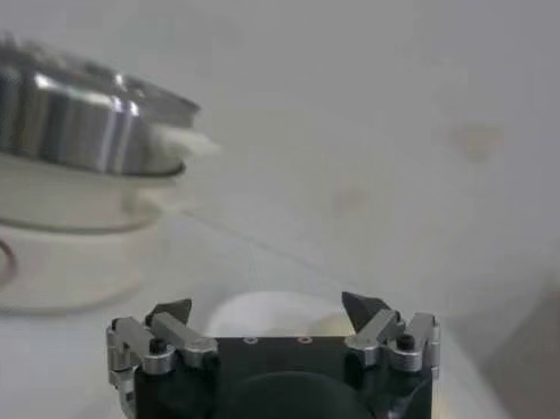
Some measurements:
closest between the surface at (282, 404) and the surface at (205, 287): surface at (282, 404)
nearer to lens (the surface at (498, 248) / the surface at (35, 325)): surface at (35, 325)
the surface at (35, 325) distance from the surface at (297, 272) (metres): 0.474
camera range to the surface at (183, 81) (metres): 0.685
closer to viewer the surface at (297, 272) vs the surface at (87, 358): surface at (87, 358)
